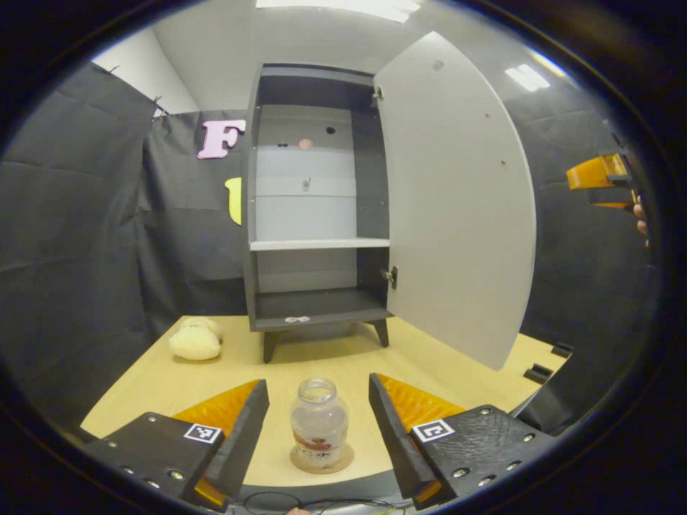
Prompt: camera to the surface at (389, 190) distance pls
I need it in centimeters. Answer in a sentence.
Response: The distance from the camera to the surface at (389, 190) is 58 centimeters.

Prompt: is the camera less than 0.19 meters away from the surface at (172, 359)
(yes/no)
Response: No

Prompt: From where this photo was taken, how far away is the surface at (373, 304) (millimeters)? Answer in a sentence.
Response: In camera coordinates, the surface at (373, 304) has a depth of 653 millimeters.

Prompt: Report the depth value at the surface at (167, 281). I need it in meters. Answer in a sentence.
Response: The surface at (167, 281) lies at roughly 0.91 meters from the camera.

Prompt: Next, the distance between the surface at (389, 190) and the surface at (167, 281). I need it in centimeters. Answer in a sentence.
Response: A straight line from the surface at (389, 190) to the surface at (167, 281) would be 112 centimeters long.

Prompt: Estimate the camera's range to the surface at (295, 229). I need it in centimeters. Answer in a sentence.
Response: The range from the camera to the surface at (295, 229) is 81 centimeters.

